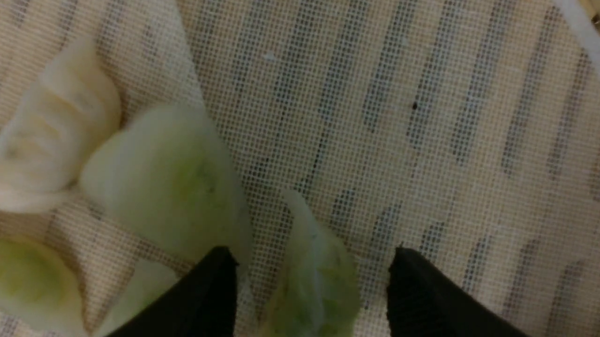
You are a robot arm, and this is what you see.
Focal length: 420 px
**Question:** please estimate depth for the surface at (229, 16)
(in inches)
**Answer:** Approx. 4.8 in

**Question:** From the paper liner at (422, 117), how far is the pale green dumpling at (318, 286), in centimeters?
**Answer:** Approx. 5.6 cm

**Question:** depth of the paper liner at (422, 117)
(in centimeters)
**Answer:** Approx. 12.3 cm

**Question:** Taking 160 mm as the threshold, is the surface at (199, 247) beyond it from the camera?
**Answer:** No

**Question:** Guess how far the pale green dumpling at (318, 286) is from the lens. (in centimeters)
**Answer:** Approx. 11.3 cm

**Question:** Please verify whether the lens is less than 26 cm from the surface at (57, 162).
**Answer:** Yes

